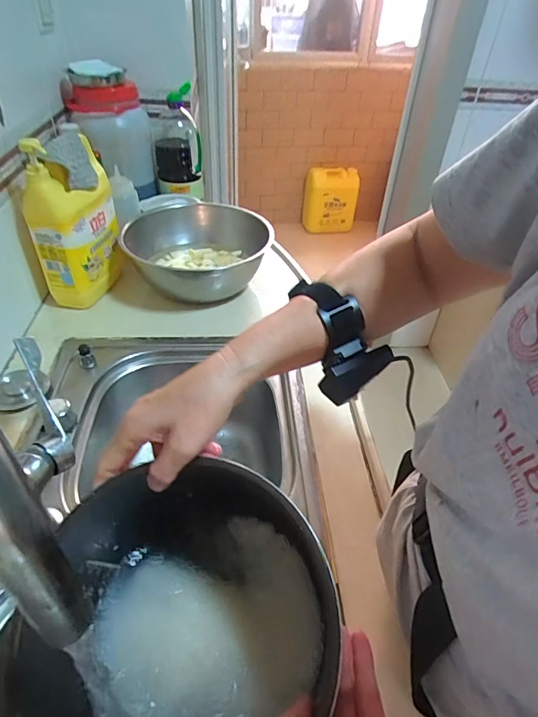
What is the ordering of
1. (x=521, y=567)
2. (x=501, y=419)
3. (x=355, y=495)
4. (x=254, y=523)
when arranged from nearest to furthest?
(x=521, y=567) < (x=501, y=419) < (x=254, y=523) < (x=355, y=495)

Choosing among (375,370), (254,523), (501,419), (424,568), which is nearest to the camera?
(501,419)

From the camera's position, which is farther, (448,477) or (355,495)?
(355,495)

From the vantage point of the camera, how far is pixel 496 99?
1.30 metres

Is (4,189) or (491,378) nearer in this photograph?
(491,378)

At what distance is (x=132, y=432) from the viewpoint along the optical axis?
0.33 meters

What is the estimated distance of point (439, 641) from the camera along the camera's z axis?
0.31 meters

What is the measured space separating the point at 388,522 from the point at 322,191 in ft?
7.29

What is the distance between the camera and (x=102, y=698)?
36.2cm

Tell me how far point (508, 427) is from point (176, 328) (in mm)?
607

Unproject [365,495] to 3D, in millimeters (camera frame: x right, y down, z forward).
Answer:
(122, 174, 553)

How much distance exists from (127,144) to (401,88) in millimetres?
1909

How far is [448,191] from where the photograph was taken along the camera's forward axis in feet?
1.06

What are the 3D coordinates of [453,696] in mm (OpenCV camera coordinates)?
(138, 253, 325)

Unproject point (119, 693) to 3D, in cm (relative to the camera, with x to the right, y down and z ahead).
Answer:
(-12.5, 28.1, 36.5)

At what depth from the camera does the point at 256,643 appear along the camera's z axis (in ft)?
1.29

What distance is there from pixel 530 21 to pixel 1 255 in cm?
145.8

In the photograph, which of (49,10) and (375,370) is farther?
(49,10)

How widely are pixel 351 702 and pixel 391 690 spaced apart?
137 mm

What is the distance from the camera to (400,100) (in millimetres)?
2270

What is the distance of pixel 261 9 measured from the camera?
2338 millimetres

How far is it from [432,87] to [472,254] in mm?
1217

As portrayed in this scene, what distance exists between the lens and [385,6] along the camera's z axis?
2.20 m
